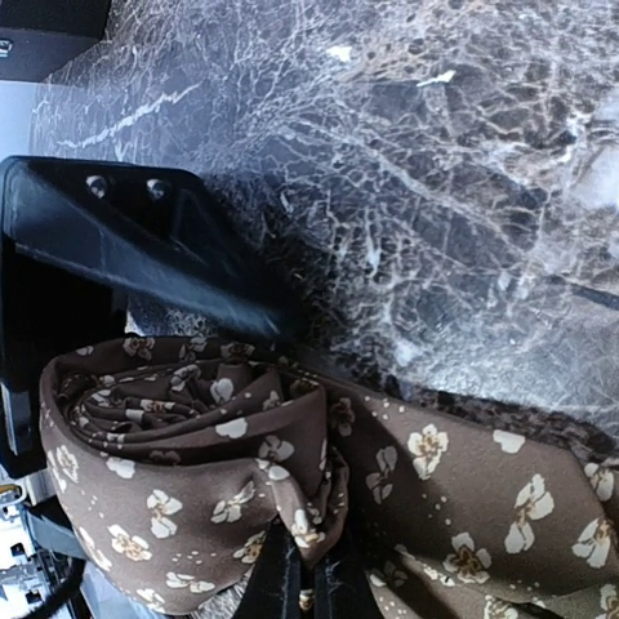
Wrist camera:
(1) how far left or right do the fingers have to go to be in line with the brown floral cloth at [183, 444]
Solution: Left: 2 centimetres
(2) How far should the fingers shift up or down, in the wrist frame, to be in line with the brown floral cloth at [183, 444]?
Solution: Up: 3 centimetres
